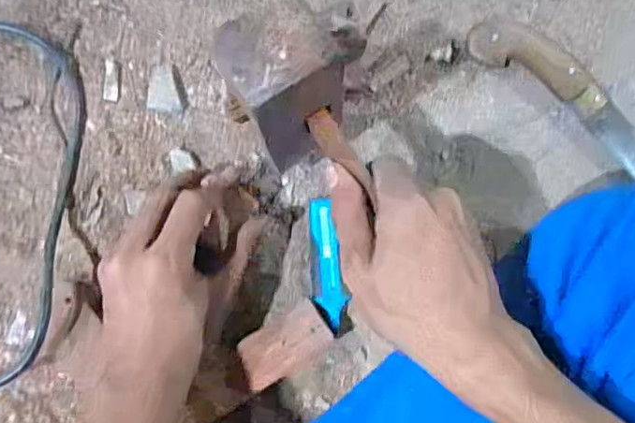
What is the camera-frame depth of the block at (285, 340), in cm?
40.0
